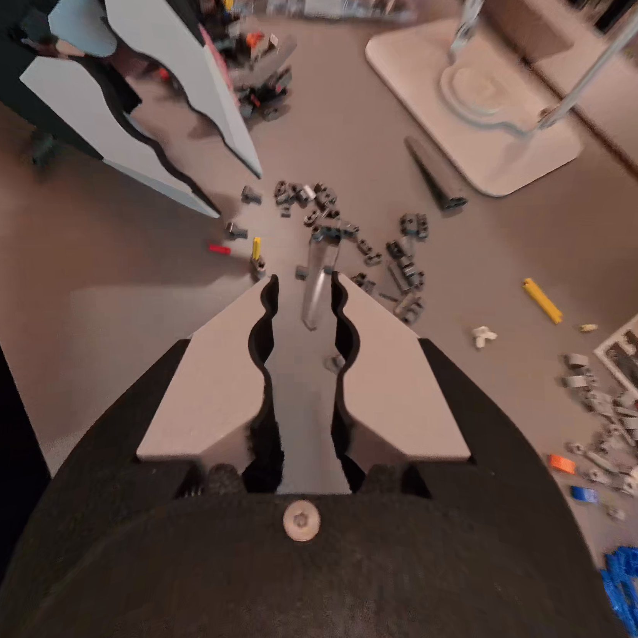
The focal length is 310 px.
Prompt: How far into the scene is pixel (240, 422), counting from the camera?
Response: Maybe 2.7 inches.

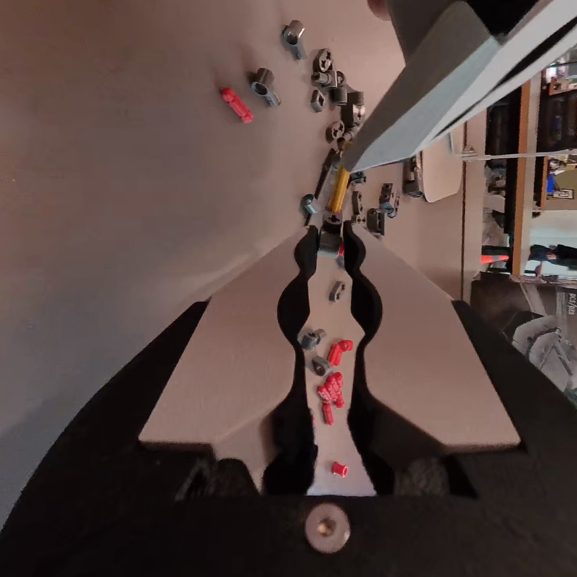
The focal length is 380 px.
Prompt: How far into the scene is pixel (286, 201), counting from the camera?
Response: Maybe 7.3 inches.

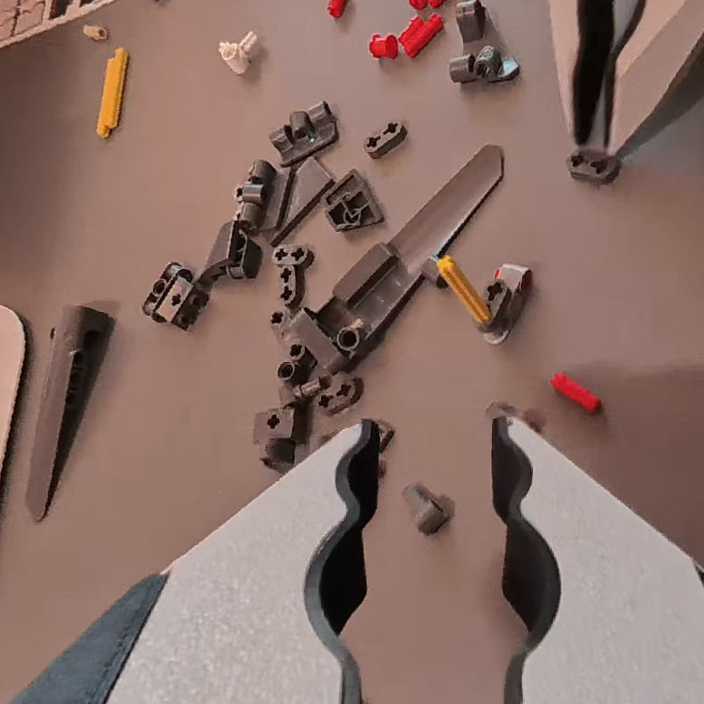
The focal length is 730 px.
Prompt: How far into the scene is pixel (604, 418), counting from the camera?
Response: Maybe 7.6 inches.

